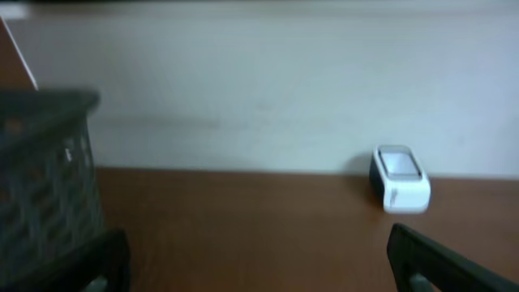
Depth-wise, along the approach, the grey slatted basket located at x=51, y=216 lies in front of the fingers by 13.7 centimeters.
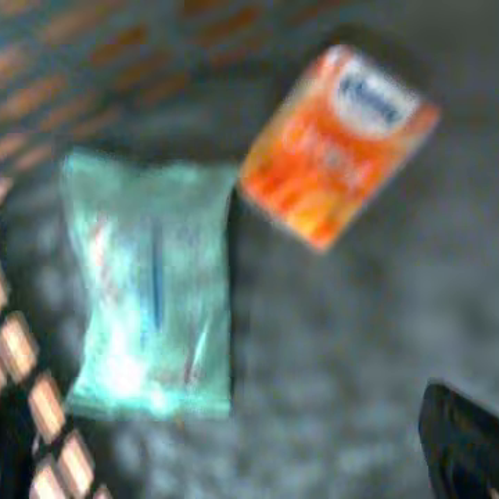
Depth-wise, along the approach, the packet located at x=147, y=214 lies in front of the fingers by 12.3 centimeters.
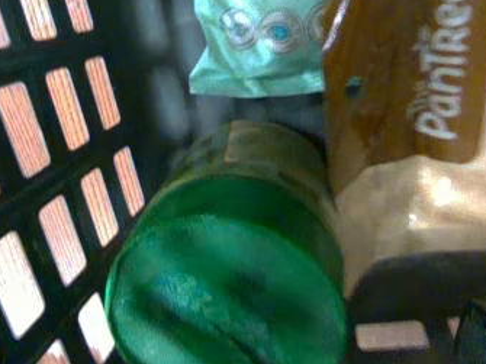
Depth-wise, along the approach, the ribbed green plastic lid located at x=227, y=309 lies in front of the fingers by 1.9 centimeters.
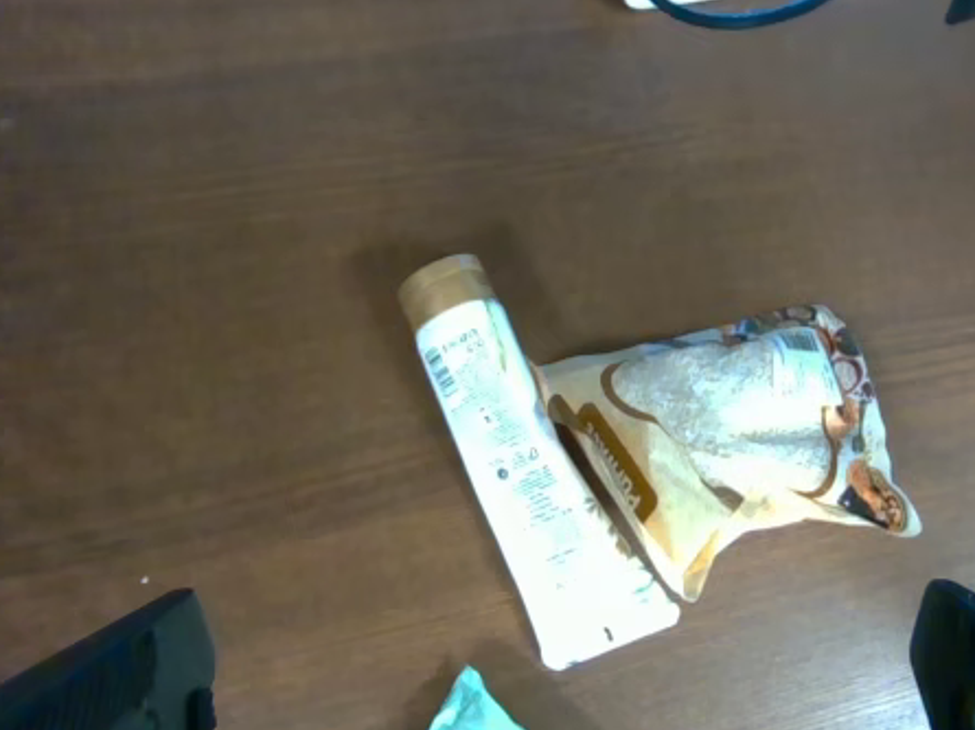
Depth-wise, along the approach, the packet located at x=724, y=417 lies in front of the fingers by 26.5 centimeters.
